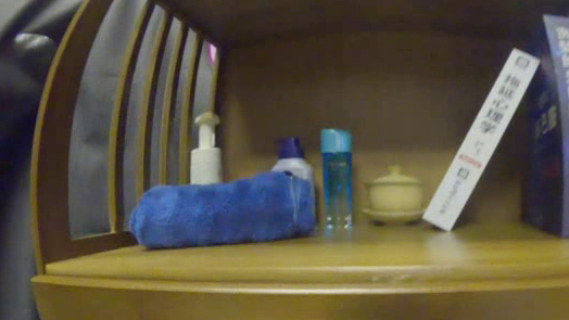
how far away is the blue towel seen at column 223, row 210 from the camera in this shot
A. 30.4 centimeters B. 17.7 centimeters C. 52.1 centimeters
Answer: A
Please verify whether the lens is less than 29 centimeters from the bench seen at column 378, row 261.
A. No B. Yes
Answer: B
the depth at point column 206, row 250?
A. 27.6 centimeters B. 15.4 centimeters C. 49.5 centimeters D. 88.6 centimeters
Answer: A
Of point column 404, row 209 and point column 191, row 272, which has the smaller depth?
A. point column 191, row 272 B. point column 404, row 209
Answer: A
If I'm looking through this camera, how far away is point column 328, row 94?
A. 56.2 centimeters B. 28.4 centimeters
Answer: A
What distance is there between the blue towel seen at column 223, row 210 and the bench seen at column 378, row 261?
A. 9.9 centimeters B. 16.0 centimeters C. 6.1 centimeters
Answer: B
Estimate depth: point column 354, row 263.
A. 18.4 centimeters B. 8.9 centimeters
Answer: A
